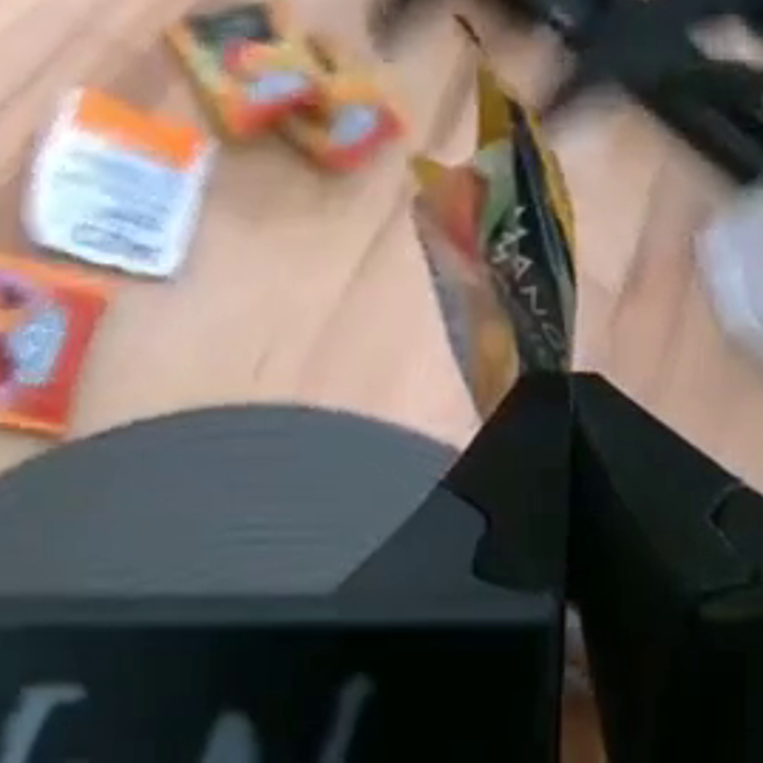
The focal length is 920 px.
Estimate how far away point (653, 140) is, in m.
0.616
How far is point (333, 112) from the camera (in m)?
0.462
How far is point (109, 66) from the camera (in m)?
0.414
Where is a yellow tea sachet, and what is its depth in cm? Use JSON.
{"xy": [489, 208], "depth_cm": 12.4}
